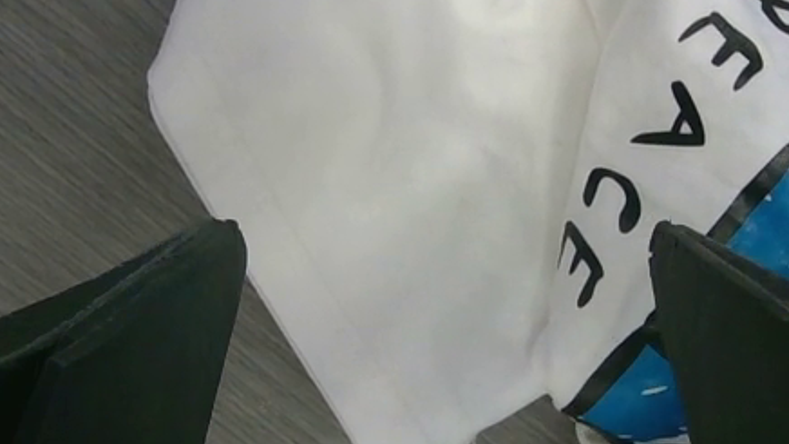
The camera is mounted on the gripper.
For the fingertips to be even with the white fabric located at (x=437, y=19), the arm must advance 11.9 centimetres.
Centering the tool tip on the white fabric located at (x=437, y=19) calls for a sideways translation of 0.4 centimetres to the left.
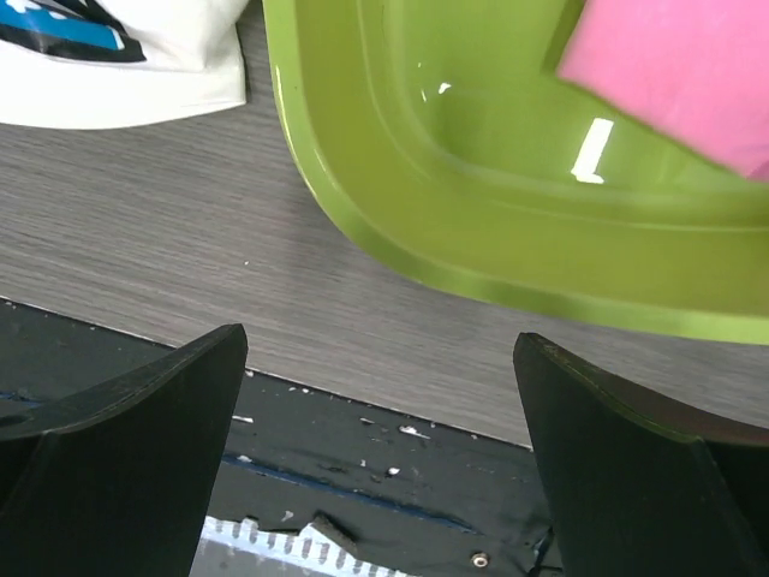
For the fingertips to be even with the white t-shirt located at (x=84, y=63), the arm must advance 9.1 centimetres.
Centering the tool tip on the white t-shirt located at (x=84, y=63) calls for a sideways translation of 10.9 centimetres to the left.
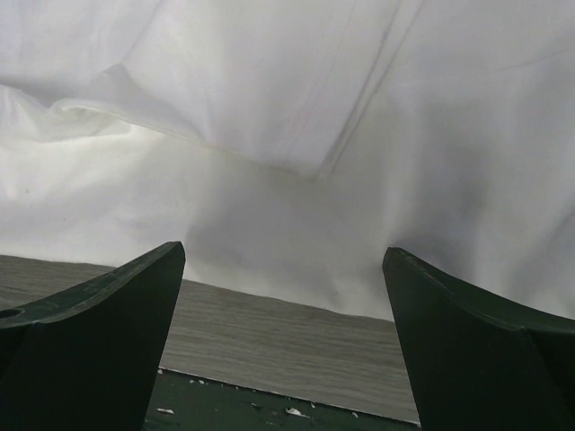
For the fingertips to be even with the white fabric located at (x=454, y=171), the arm must advance 1.7 centimetres.
Centering the tool tip on the white fabric located at (x=454, y=171) calls for a sideways translation of 6.6 centimetres to the right.
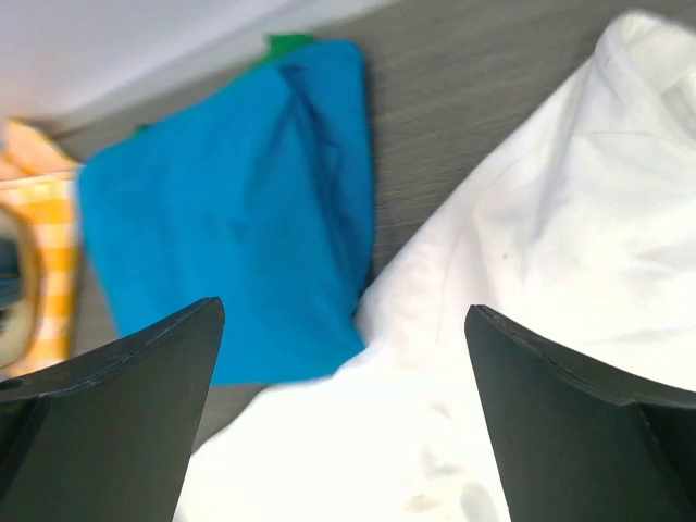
For the fingertips to be even with the white fabric located at (x=569, y=231), the arm must advance 7.7 centimetres.
Centering the tool tip on the white fabric located at (x=569, y=231) calls for a sideways translation of 12.1 centimetres to the right.
